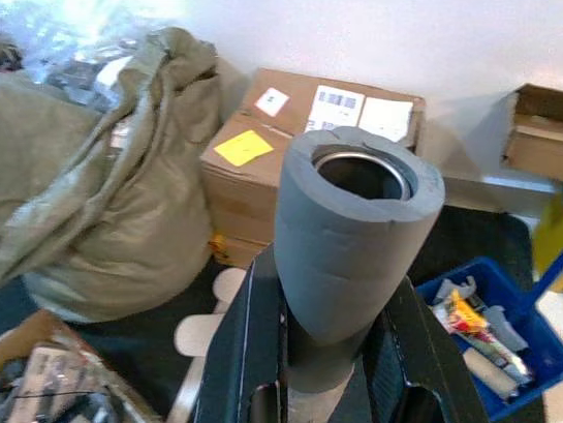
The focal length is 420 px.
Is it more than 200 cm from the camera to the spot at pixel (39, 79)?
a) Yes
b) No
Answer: b) No
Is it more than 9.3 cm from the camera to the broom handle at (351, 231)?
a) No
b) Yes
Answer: a) No
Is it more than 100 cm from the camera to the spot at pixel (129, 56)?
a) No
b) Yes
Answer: a) No
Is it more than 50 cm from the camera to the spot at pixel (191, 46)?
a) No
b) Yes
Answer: b) Yes
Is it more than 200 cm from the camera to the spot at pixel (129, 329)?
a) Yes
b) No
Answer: b) No
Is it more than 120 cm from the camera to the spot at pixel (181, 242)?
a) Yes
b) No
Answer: b) No
